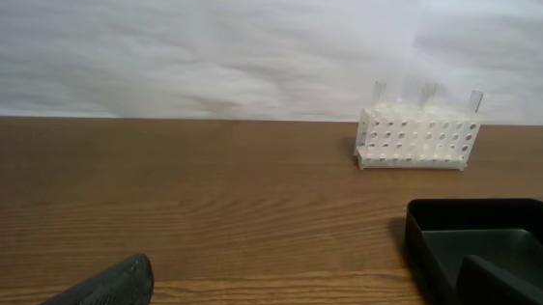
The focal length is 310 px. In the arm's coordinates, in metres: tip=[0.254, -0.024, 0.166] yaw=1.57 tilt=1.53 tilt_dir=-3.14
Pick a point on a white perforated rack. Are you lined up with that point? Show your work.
White perforated rack: at (419, 135)
Where the gripper would land if lowered vertically: below the image
Error right in the image ≈ 0.173 m
Error up in the image ≈ 0.372 m
Image right, in the arm's axes = (cos(yaw), sin(yaw)) = (cos(1.57), sin(1.57)) = (0.001, 1.000)
Image up, in the arm's axes = (-sin(yaw), cos(yaw)) = (-1.000, 0.001)
Move = error right × image right + error up × image up = 0.173 × (0.001, 1.000) + 0.372 × (-1.000, 0.001) = (-0.372, 0.173) m
Goal = tip + move = (0.254, -0.024) + (-0.372, 0.173) = (-0.118, 0.149) m
Length of the move = √((-0.372)² + 0.173²) = 0.410 m
Lined up (within 0.02 m)? 0.410 ≥ 0.02, so no
